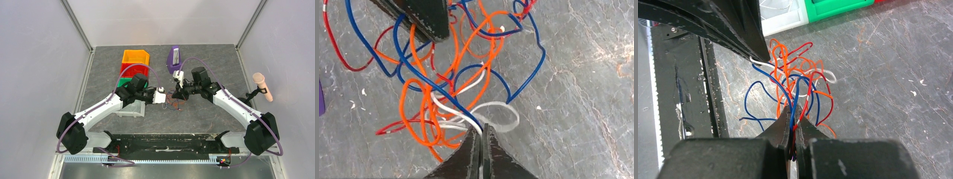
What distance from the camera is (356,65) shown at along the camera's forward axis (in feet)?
1.222

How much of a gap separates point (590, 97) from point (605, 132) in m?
0.038

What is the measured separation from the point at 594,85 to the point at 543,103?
0.055m

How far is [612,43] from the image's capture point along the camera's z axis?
265 millimetres

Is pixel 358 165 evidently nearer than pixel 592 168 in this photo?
No

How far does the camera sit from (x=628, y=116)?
0.253m

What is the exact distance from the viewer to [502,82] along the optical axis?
30.0 cm

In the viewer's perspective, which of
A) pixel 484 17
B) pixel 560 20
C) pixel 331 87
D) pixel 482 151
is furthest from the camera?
pixel 331 87

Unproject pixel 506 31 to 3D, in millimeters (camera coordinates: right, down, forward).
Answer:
(35, -66, 304)

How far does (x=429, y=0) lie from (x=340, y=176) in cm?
32.5

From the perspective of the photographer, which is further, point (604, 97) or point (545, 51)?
point (545, 51)

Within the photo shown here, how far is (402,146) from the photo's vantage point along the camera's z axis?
0.336 meters

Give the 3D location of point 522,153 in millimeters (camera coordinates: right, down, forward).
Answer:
(50, 69, 285)

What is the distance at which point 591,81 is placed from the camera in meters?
0.269

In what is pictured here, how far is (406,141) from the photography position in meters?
0.334

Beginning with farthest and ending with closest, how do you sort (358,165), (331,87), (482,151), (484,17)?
1. (331,87)
2. (358,165)
3. (484,17)
4. (482,151)

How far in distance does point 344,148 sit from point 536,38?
292 millimetres

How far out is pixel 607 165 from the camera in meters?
0.256

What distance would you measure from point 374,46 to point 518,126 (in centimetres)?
21.7

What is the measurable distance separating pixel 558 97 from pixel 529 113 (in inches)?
1.40

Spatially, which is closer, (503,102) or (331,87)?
(503,102)

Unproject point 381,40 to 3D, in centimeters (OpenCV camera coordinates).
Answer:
(-12.7, -6.6, 36.3)

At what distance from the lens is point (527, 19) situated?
0.298 metres
